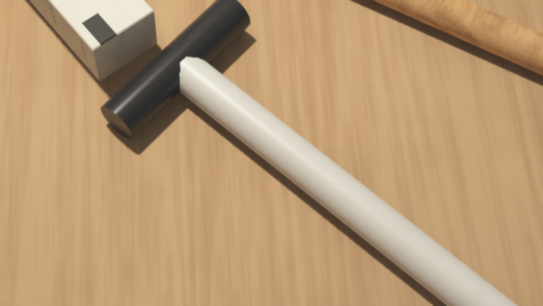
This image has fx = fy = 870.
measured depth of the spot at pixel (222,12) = 555 mm
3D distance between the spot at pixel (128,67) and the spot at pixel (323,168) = 147 mm
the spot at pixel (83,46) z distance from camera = 536 mm
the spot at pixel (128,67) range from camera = 564 mm
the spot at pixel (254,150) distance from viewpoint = 533 mm
